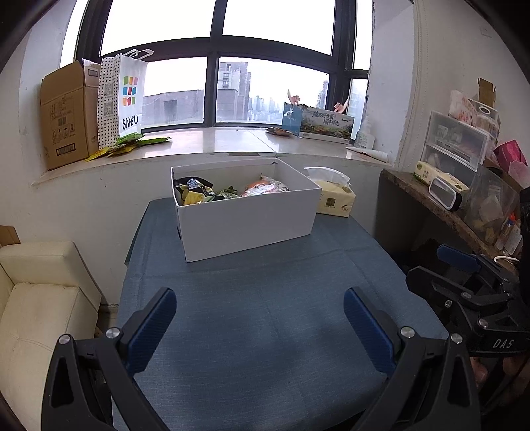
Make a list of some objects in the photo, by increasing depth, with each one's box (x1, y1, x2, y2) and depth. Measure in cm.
- white cardboard box: [171, 157, 321, 262], 34.4 cm
- snack package: [174, 177, 225, 206], 39.6 cm
- snack package: [241, 175, 289, 197], 49.0 cm
- snack package: [216, 186, 239, 199], 50.1 cm
- yellow tissue pack: [313, 180, 356, 217], 52.5 cm
- white plastic bottle: [354, 119, 375, 150], 80.4 cm

